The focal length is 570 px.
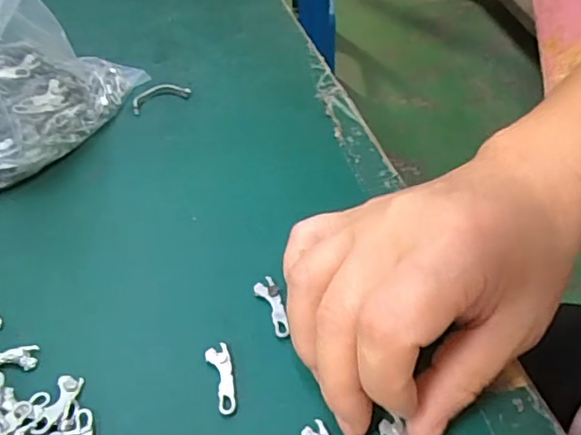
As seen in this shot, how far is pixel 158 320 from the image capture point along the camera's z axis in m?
0.24

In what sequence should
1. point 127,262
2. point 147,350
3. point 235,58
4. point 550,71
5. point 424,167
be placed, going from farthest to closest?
point 424,167, point 550,71, point 235,58, point 127,262, point 147,350

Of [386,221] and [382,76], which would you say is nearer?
[386,221]

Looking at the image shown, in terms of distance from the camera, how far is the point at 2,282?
252 mm

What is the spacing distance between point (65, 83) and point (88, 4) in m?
0.11

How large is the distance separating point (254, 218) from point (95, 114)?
0.11 metres

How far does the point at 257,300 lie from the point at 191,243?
0.05m

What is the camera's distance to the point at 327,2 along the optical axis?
1.36 m

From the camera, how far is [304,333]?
21.3cm

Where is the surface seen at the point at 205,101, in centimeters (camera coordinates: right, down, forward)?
(-5.0, -6.9, 33.7)

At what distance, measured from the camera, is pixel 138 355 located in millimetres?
234

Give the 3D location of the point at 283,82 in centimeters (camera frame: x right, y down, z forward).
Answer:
(-0.4, -8.4, 35.3)

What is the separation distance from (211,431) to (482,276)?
0.12m

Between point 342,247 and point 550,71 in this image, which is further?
point 550,71

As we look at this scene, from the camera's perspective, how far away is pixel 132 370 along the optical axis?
23.0 centimetres

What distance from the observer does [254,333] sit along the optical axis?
0.24 metres

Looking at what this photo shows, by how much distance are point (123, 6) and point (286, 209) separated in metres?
0.21

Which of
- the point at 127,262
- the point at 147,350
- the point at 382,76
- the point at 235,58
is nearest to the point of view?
the point at 147,350

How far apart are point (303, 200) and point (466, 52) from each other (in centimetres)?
142.6

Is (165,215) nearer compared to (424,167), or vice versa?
(165,215)

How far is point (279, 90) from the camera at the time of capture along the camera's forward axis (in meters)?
0.35

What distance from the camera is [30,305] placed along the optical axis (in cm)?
24.4

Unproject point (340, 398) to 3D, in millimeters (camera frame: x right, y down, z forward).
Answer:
(17, 64, 202)
